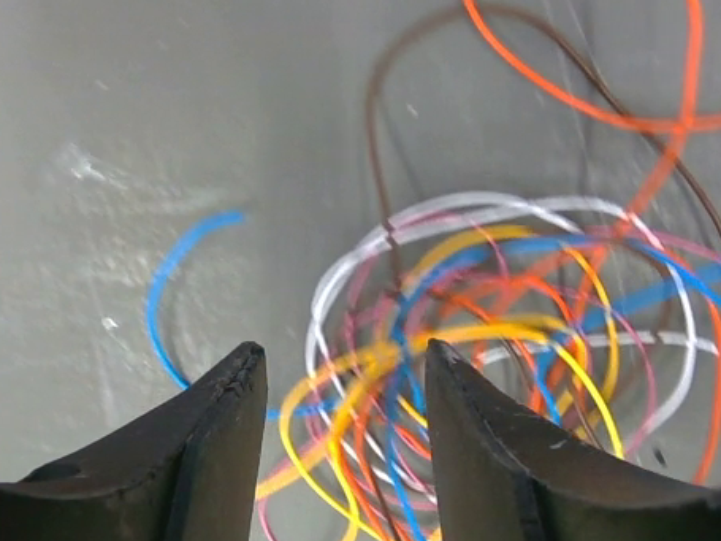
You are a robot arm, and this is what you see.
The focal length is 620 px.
(1) What's the distance to the spot at pixel column 110, row 245 from the camera position (cm)? Number only.
Solution: 20.3
(2) What's the distance to the spot at pixel column 390, row 264 from the camera position (cm)? Number only.
Solution: 19.7
(3) Which one is farther, camera-wise: the spot at pixel column 40, row 253 or the spot at pixel column 511, row 454?
Solution: spot at pixel column 40, row 253
(4) Depth of the spot at pixel column 217, row 324 from the viewer (cm)? Number only.
Solution: 20.7
(5) Depth to the spot at pixel column 324, row 303, please. Answer in cm. Number only.
Solution: 20.2
(6) From where this photo was taken, how far away is the spot at pixel column 690, row 205 (cm)? Number only.
Solution: 18.7
(7) Please give distance of the spot at pixel column 390, row 264 from the spot at pixel column 110, row 245. Answer in cm. Number only.
Solution: 9.3
